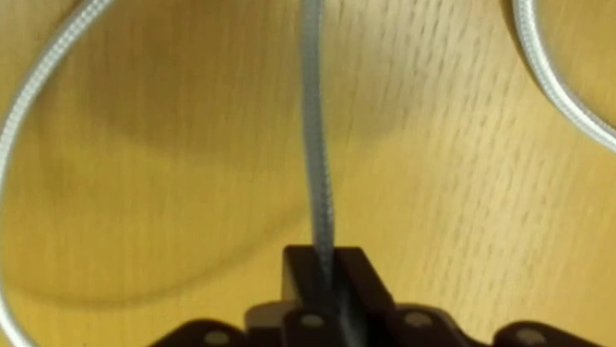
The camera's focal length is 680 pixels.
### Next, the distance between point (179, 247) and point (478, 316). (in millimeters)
129 mm

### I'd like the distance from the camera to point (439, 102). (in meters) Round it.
0.24 m

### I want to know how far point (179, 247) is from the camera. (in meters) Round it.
0.24 m

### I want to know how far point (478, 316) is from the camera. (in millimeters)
290 mm

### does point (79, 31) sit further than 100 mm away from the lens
yes

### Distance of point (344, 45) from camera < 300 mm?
yes

